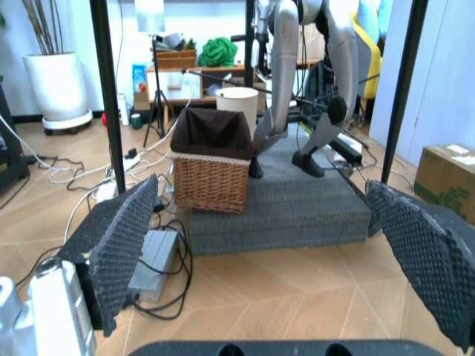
1. How far does the wicker basket near (210, 183) extend at its longest (inches)?
I make the wicker basket near (210, 183) about 11.3 inches.
2. Could you estimate how far the wicker basket near (210, 183) is from the camera (inches)?
Estimated at 38.1 inches.
